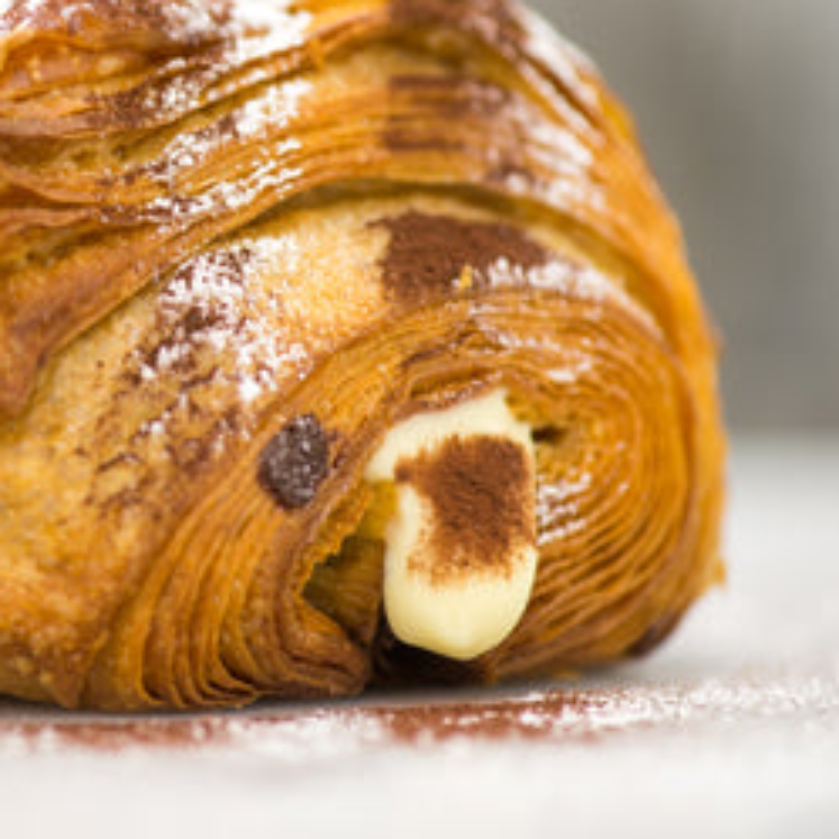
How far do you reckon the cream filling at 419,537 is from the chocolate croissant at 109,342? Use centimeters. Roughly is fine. 3 centimetres
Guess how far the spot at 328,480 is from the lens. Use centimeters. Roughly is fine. 22 centimetres
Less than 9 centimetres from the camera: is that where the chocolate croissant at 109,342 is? No
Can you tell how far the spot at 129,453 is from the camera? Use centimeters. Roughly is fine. 21 centimetres
